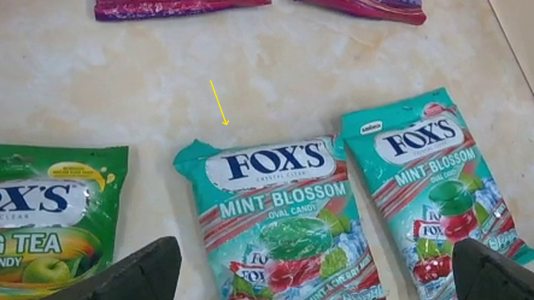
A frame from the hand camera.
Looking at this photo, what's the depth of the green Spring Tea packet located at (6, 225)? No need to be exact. 26cm
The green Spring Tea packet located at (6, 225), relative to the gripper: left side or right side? left
